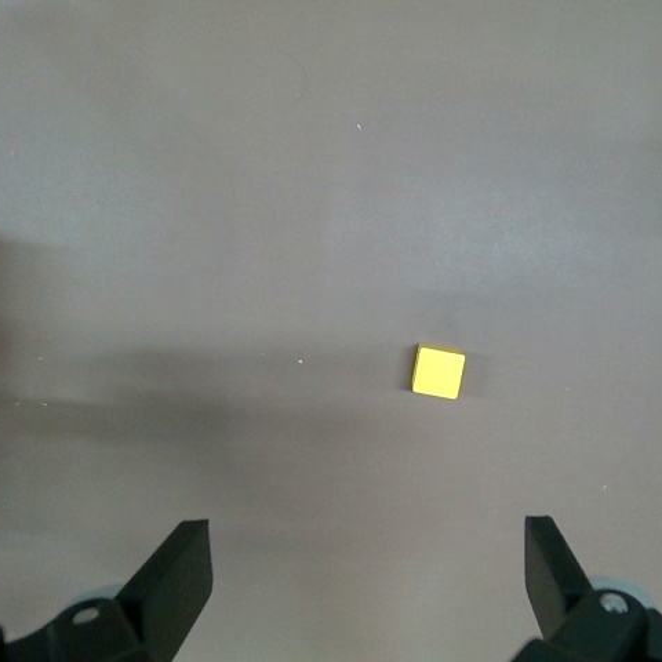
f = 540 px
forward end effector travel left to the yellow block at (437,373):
41.0 centimeters
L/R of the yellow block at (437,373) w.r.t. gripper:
Right
